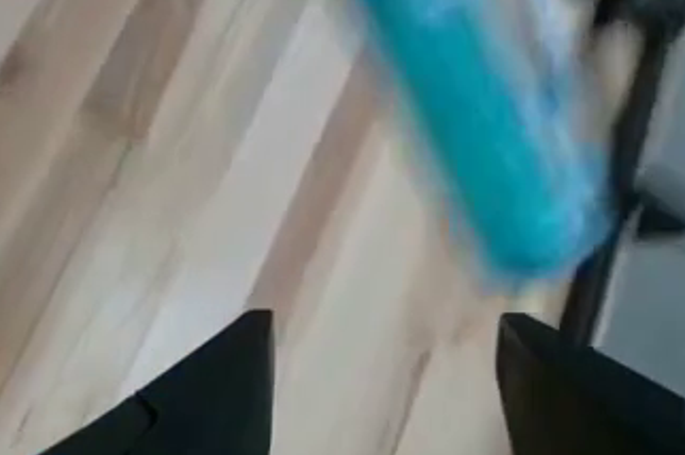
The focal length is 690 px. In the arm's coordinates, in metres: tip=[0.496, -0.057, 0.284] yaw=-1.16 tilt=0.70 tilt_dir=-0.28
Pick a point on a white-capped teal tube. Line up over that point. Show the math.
White-capped teal tube: pixel (518, 162)
Spot straight below the gripper: (83, 333)
Error right in the image: about 0.020 m
Error up in the image: about 0.029 m
Image right, in the arm's axes = (cos(yaw), sin(yaw)) = (cos(-1.16), sin(-1.16)) = (0.399, -0.917)
Image up, in the arm's axes = (-sin(yaw), cos(yaw)) = (0.917, 0.399)
Move = error right * image right + error up * image up = 0.020 * (0.399, -0.917) + 0.029 * (0.917, 0.399) = (0.035, -0.007) m
Goal = tip + move = (0.496, -0.057) + (0.035, -0.007) = (0.531, -0.064) m
Length of the move = sqrt(0.035^2 + (-0.007)^2) = 0.036 m
Lined up to begin with (within 0.02 m)? 0.036 >= 0.02, so no
